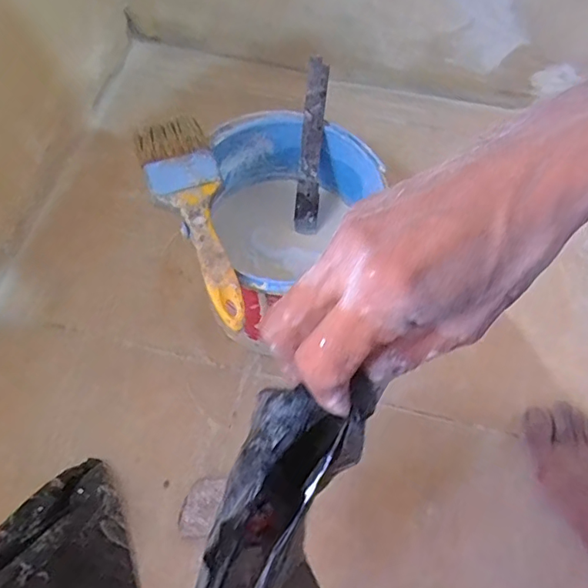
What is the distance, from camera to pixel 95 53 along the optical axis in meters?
0.696

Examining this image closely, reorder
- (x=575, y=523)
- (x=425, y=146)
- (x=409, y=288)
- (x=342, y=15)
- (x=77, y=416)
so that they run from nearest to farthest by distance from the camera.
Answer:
(x=409, y=288)
(x=575, y=523)
(x=77, y=416)
(x=342, y=15)
(x=425, y=146)

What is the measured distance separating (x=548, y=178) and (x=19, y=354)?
22.11 inches

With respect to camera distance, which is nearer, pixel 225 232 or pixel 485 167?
pixel 485 167

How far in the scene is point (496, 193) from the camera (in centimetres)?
18.7

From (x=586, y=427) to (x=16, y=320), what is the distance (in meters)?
0.623

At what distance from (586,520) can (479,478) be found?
0.098m

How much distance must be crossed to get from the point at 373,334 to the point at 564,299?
55.9cm

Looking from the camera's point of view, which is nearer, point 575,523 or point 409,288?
point 409,288

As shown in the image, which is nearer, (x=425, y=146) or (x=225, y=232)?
(x=225, y=232)

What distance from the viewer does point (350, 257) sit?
0.193 metres

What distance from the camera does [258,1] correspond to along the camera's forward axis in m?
0.710

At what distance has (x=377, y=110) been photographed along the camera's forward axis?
0.766 m

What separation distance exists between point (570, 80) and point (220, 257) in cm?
57.5

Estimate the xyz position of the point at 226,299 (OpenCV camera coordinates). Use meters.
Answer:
(-0.052, 0.004, 0.407)

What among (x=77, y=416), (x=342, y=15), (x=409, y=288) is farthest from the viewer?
(x=342, y=15)

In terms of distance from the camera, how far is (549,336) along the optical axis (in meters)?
0.627

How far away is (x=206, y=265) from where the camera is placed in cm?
41.8

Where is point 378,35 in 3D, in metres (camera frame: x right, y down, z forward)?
(0.114, -0.350, 0.715)

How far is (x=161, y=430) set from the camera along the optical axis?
0.548 metres

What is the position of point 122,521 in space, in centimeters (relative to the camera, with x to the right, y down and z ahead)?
(-16.6, 22.0, 51.2)

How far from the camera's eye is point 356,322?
0.613 feet

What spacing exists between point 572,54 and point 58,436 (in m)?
0.875
